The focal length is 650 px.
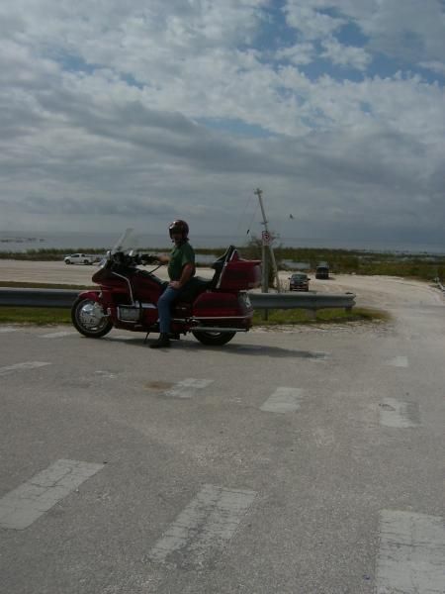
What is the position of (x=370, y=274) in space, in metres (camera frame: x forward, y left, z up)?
(76.75, -17.36, 2.61)

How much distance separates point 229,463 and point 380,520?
1236 mm

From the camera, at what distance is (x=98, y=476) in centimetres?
436

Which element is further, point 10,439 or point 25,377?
point 25,377

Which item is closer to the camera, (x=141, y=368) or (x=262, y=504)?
(x=262, y=504)

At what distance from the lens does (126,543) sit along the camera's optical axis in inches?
135

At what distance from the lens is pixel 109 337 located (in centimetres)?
1080

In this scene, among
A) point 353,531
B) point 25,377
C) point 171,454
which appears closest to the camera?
point 353,531

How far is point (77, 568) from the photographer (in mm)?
3164

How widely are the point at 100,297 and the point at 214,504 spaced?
6747mm

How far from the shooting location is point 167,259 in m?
10.0

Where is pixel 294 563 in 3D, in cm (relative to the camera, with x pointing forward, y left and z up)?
(328, -36, -134)

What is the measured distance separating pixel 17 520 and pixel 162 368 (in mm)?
4504

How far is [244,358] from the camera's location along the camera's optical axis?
9.22 m

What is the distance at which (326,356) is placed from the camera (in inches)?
380

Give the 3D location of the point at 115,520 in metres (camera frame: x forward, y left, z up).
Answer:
(3.71, 0.61, -1.26)

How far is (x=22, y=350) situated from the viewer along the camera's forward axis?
9117mm

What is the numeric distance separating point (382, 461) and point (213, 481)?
1366 millimetres

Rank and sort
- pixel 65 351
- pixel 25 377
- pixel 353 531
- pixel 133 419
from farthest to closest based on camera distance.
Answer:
pixel 65 351
pixel 25 377
pixel 133 419
pixel 353 531

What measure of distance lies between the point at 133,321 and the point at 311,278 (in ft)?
194

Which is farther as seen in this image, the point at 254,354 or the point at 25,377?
the point at 254,354

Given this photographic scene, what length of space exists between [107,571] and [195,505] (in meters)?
0.91

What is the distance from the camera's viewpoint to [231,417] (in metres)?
5.98
